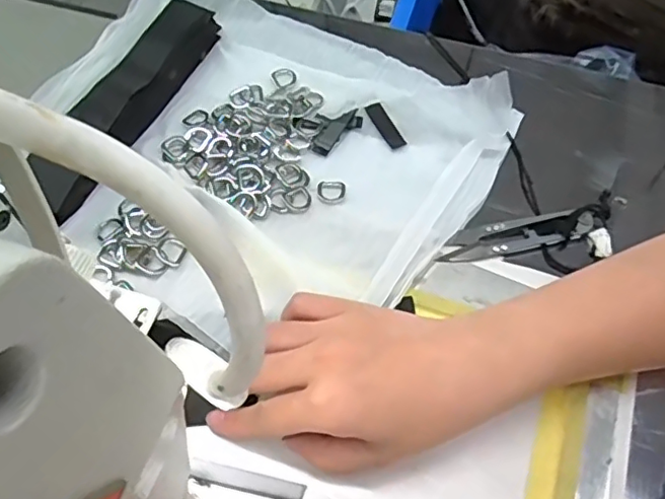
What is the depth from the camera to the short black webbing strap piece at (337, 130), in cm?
42.9
